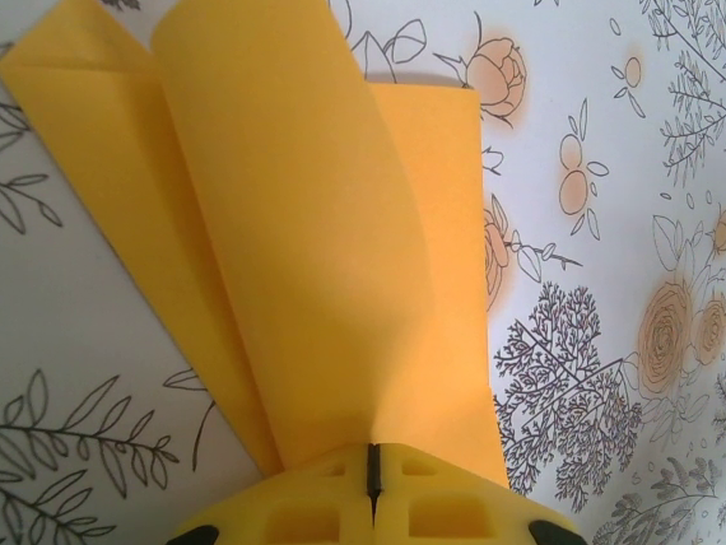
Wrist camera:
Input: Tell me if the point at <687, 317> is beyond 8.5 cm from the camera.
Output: yes
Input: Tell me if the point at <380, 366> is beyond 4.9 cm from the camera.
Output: yes
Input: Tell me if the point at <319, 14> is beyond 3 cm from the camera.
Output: yes
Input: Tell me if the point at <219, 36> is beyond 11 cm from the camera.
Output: no
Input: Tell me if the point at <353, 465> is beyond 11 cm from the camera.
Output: no
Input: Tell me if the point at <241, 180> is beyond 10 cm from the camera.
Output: no
